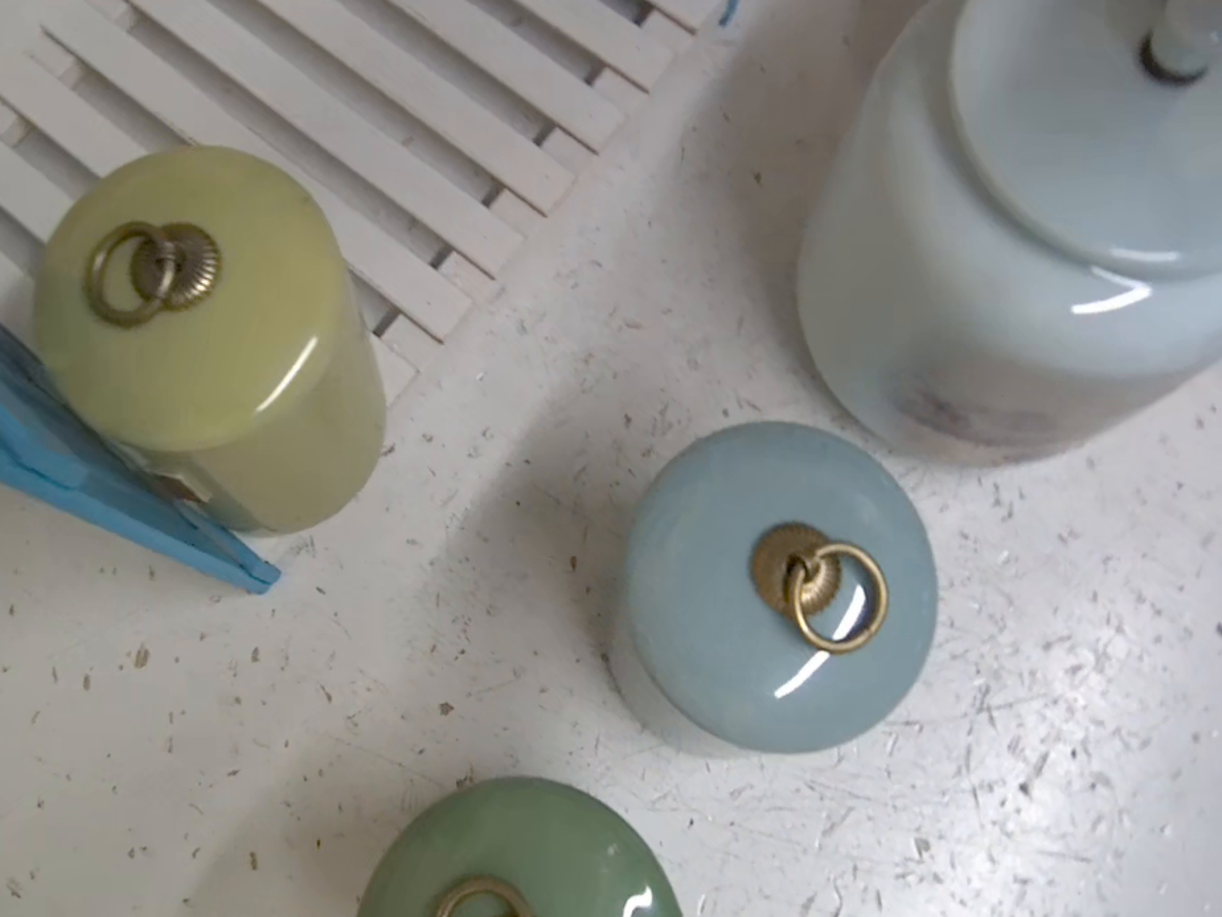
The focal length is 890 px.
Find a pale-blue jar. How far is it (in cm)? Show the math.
Position in the image: (771, 647)
Edges: (757, 752), (802, 427)
Apparent size = √((802 - 757)² + (752 - 427)²) = 328 px
True size ≈ 7.7 cm
Distance from the camera = focal length × true size / apparent size = 890 × 7.7 / 328 = 20.9 cm
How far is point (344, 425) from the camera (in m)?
0.25
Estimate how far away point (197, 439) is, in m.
0.21
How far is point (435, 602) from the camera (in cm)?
30.9
